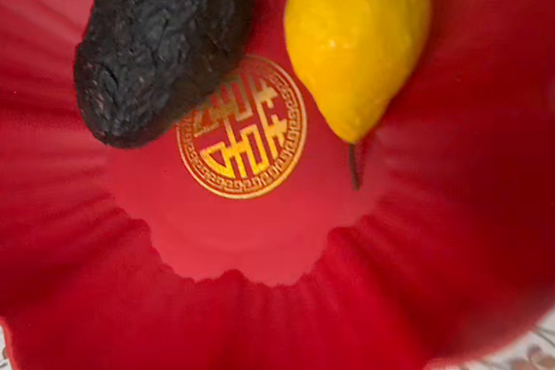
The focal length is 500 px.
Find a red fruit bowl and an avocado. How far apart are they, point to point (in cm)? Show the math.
Red fruit bowl: at (182, 271), depth ≈ 23.0 cm
Avocado: at (172, 13), depth ≈ 17.6 cm
Offset across the image ≈ 9.1 cm
Depth offset = 23.0 − 17.6 = 5.4 cm
Distance = √(offset across the image² + depth offset²) = √(9.1² + 5.4²) = 10.6 cm
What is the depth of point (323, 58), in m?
0.171
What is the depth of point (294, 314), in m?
0.209
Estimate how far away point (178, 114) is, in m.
0.202
